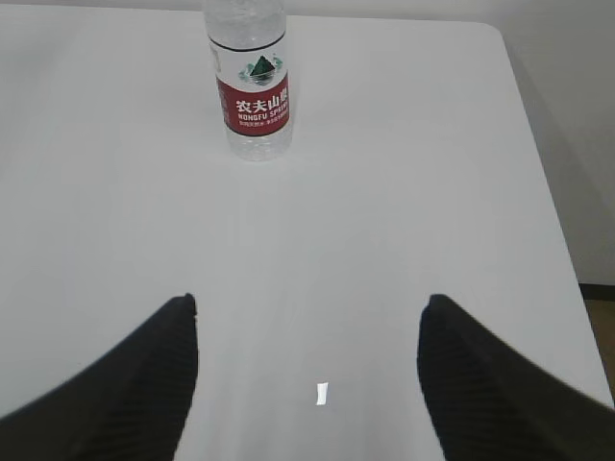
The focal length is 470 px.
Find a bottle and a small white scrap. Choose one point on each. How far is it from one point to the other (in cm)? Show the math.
Bottle: pixel (252, 85), depth ≈ 39.1 cm
Small white scrap: pixel (324, 392), depth ≈ 32.5 cm
Offset across the image ≈ 23.6 cm
Depth offset = 39.1 − 32.5 = 6.6 cm
Straight-line distance = √(offset across the image² + depth offset²) = √(23.6² + 6.6²) = 24.5 cm
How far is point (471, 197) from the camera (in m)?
0.433
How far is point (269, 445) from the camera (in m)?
0.305
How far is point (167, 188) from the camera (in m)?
0.439
